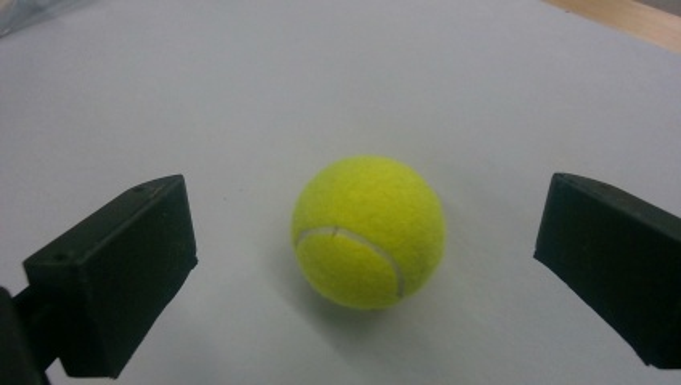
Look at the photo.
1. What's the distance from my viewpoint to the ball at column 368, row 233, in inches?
Around 4.9 in.
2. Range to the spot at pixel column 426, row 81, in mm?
Around 256 mm.
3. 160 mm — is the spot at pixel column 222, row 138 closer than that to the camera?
No.
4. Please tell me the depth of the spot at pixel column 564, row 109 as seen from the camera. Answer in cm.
Around 24.2 cm.
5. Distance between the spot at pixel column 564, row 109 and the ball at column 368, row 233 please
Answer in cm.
Around 20.1 cm.
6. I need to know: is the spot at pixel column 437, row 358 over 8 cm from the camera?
Yes.
